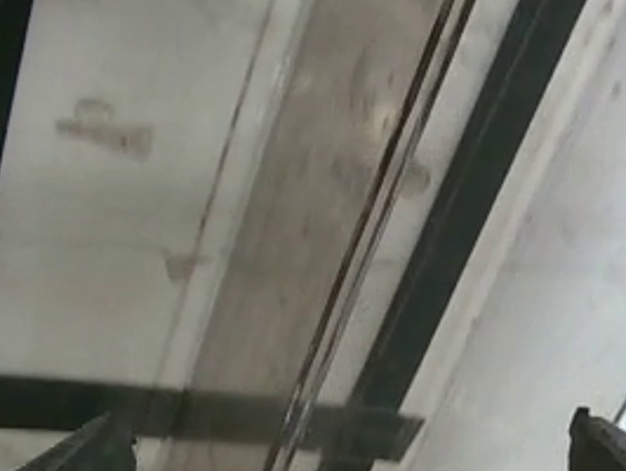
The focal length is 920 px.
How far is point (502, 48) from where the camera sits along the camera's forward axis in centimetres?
22.0

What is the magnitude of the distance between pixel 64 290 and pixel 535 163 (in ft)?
0.399

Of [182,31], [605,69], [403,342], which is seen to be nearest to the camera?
[182,31]

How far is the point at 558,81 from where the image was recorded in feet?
0.751

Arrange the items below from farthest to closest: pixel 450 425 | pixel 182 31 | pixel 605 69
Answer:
pixel 450 425, pixel 605 69, pixel 182 31

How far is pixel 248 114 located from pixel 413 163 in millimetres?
44

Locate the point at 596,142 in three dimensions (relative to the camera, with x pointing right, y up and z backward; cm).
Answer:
(7.5, 2.4, -24.1)

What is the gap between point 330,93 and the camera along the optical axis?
0.670ft

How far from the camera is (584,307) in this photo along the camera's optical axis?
0.881 ft

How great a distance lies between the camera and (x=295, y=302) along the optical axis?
0.678ft

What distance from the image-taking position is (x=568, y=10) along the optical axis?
22.1 cm

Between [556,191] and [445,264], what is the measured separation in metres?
0.035

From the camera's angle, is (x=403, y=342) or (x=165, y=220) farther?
(x=403, y=342)

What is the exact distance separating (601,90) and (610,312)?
0.073 meters

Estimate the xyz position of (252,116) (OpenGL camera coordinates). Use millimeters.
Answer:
(-13, 26, -210)

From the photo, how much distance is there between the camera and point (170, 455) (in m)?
0.248

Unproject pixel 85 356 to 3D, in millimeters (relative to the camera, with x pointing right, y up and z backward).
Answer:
(-56, -30, -227)

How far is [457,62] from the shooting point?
0.219 meters

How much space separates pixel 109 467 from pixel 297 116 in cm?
10.2

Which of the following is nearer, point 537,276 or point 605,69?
point 605,69

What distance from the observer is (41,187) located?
0.669 ft

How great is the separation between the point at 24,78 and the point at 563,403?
18.7 centimetres
